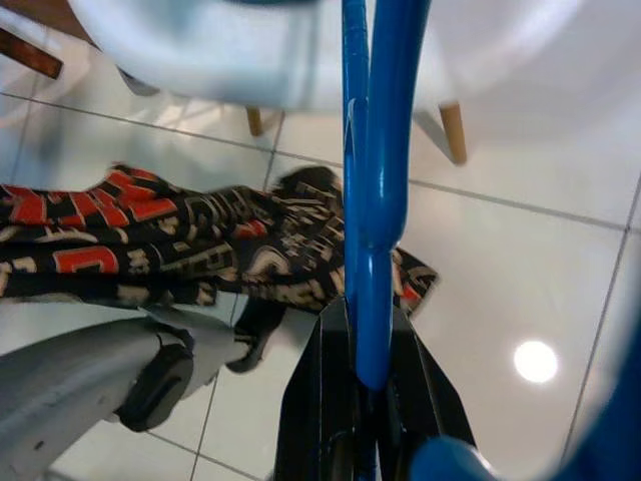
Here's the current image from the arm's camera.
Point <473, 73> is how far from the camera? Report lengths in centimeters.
29.0 cm

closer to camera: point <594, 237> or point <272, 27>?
point <272, 27>

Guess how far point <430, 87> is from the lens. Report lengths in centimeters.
29.8 cm

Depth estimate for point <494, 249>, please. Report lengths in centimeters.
64.6 cm

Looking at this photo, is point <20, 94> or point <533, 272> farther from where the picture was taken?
point <20, 94>

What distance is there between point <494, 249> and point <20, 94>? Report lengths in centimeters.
98.5 cm

